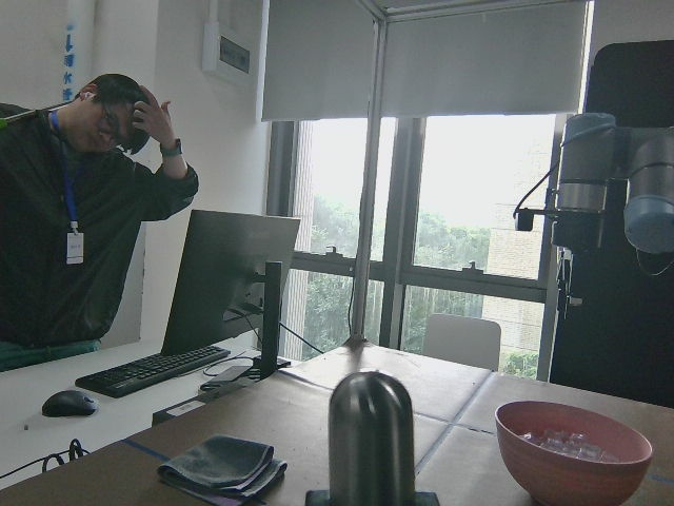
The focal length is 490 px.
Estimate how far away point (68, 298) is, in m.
1.364
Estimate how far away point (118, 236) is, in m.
1.448
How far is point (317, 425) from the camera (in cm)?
84.3
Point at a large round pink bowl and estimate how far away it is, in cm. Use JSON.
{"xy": [558, 480], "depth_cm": 59.2}
